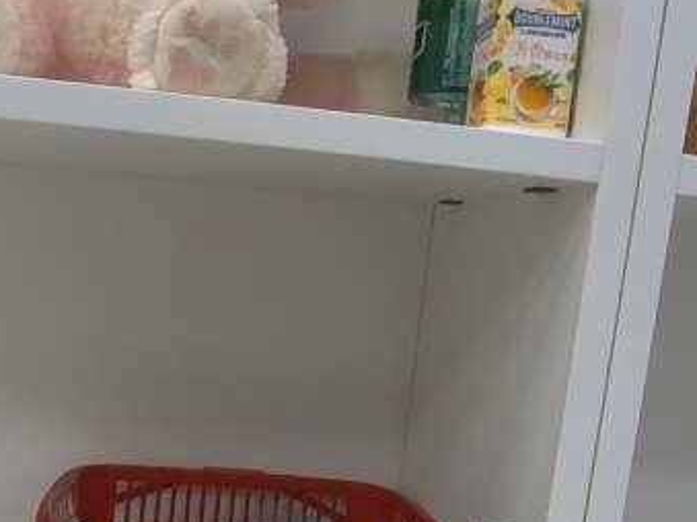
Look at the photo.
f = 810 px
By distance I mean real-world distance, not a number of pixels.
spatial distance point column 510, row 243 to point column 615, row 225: 90 mm
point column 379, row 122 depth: 363 mm
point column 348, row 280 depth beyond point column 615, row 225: 218 mm
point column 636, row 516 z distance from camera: 663 mm
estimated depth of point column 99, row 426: 569 mm
